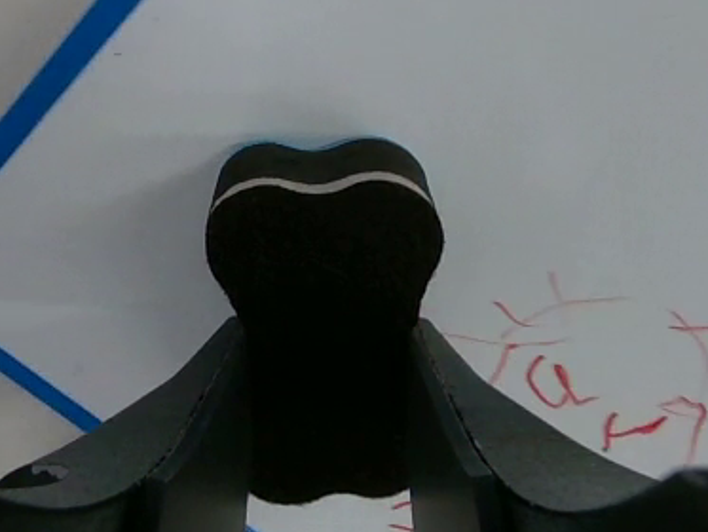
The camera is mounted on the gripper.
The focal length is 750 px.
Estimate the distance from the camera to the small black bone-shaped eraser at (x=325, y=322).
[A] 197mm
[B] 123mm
B

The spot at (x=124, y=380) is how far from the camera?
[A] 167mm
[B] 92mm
A

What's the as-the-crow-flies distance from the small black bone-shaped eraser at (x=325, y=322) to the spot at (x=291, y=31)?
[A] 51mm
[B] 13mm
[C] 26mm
A

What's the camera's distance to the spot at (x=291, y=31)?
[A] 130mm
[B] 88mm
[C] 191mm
A

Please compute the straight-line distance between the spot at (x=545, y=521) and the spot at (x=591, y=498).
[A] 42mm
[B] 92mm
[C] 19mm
C

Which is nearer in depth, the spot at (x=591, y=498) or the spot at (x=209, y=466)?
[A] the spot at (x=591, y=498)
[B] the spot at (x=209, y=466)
A

